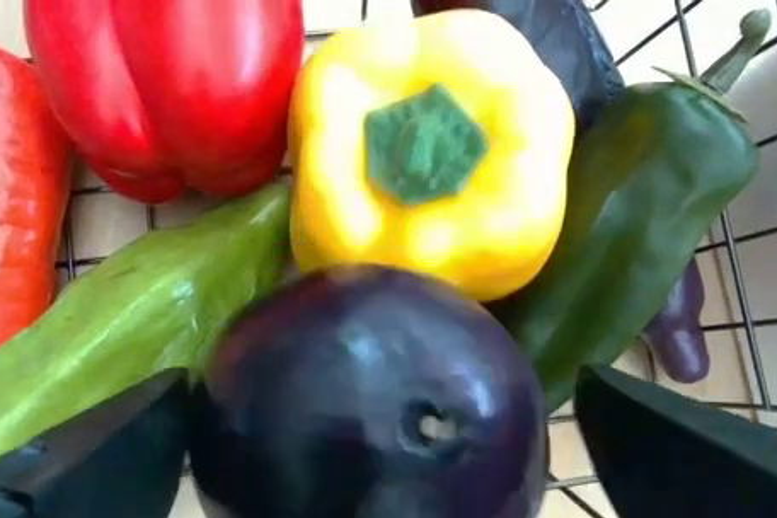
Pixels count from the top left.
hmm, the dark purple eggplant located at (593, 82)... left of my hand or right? Right.
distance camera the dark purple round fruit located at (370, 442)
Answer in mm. 77mm.
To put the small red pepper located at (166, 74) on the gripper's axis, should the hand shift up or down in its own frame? Up.
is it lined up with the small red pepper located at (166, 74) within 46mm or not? No.
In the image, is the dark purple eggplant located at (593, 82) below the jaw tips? No.
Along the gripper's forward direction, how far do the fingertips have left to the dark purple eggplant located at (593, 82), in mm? 63mm.
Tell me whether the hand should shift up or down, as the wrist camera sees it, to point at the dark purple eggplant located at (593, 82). Up.
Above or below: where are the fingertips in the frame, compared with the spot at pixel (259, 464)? Above.
